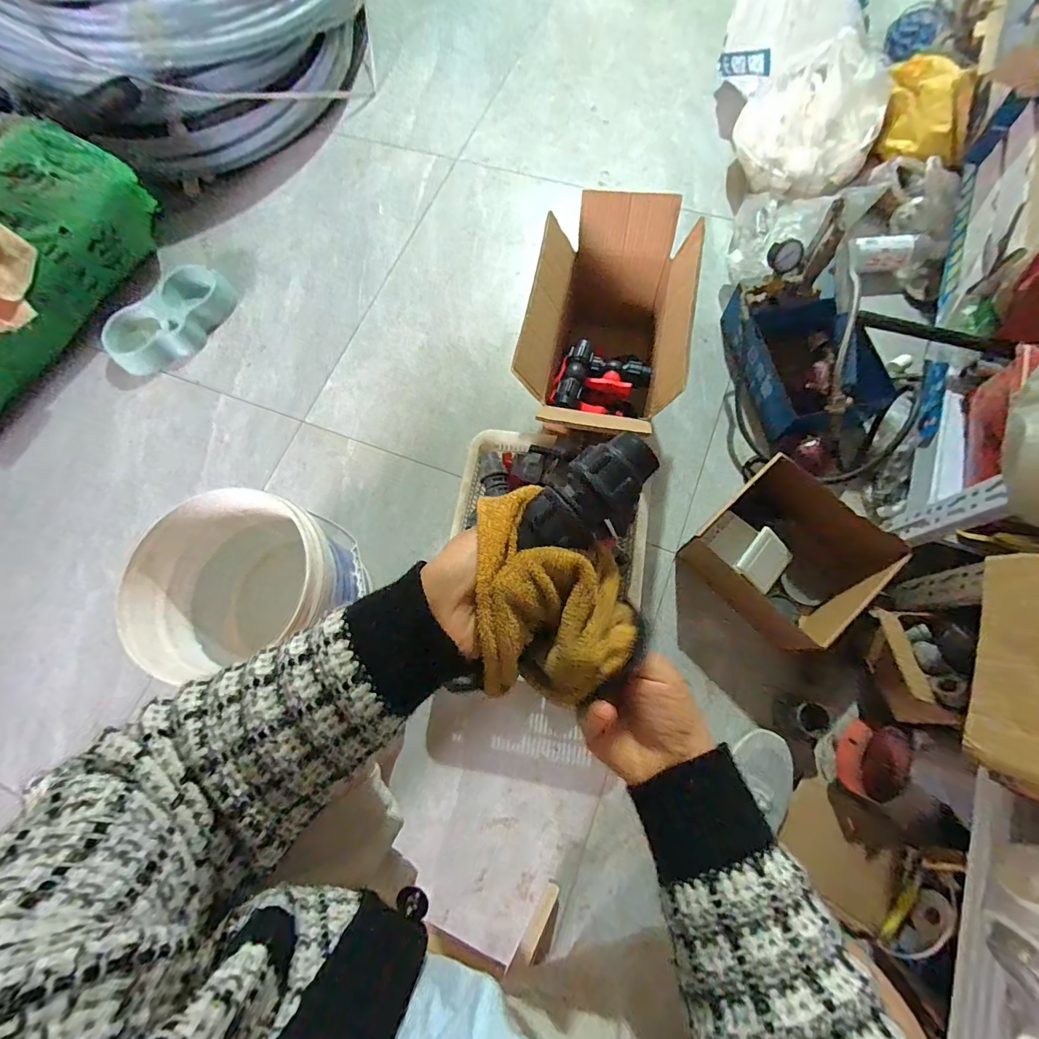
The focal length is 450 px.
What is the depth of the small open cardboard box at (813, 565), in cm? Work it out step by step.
Opposite edges: (731, 501), (860, 615)
Actual size ≈ 28.0 cm
Apparent size = √((860 − 731)² + (615 − 501)²) = 172 px
Depth = focal length × actual size / apparent size = 450 × 28.0 / 172 = 73.3 cm
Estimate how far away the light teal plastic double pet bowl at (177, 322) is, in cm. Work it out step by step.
Opposite edges: (115, 364), (226, 280)
Actual size ≈ 32.1 cm
Apparent size = √((226 − 115)² + (364 − 280)²) = 139 px
Depth = focal length × actual size / apparent size = 450 × 32.1 / 139 = 103.9 cm
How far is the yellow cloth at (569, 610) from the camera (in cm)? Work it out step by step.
Opposite edges: (540, 490), (541, 693)
Actual size ≈ 13.1 cm
Apparent size = √((541 − 540)² + (693 − 490)²) = 203 px
Depth = focal length × actual size / apparent size = 450 × 13.1 / 203 = 29.0 cm
